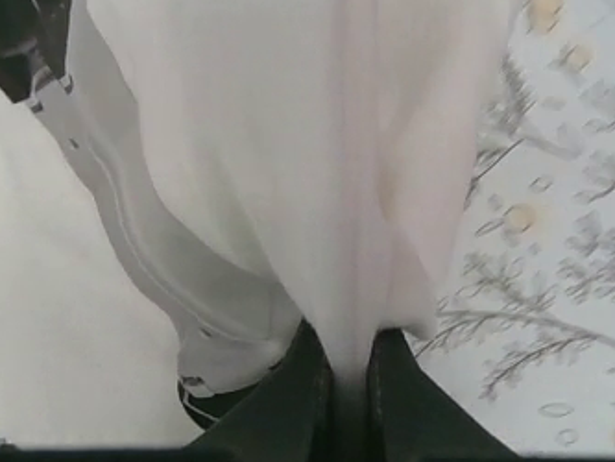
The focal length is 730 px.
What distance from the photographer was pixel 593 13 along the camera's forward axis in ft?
0.73

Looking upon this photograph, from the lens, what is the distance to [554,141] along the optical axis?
9.08 inches

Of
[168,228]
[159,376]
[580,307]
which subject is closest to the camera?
[168,228]

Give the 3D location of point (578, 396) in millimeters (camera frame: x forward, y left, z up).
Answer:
(248, -95, -58)

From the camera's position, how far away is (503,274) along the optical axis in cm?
24.0

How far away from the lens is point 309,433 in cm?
8.4

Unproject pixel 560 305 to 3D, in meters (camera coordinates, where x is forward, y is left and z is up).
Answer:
(0.241, -0.086, -0.025)

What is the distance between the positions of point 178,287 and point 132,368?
0.05 m

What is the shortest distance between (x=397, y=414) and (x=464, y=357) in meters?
0.16

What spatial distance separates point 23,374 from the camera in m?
0.24

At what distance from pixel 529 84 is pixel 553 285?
0.222ft

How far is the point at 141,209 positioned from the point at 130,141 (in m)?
0.02

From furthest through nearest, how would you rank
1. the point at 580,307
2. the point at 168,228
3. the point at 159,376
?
the point at 580,307 > the point at 159,376 > the point at 168,228

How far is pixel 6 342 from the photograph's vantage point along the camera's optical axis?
0.24 metres

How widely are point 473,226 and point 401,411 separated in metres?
0.15

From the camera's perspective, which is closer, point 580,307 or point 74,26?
point 74,26

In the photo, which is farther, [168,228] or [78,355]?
[78,355]

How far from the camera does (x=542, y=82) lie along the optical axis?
227 mm

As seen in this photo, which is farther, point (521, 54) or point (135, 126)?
point (521, 54)

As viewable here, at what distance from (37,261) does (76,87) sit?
0.06 meters

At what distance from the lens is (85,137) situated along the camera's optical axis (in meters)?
0.21

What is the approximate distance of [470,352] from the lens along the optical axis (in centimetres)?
24.5

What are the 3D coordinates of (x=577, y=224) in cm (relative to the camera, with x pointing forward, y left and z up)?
(23.6, -9.0, 0.2)
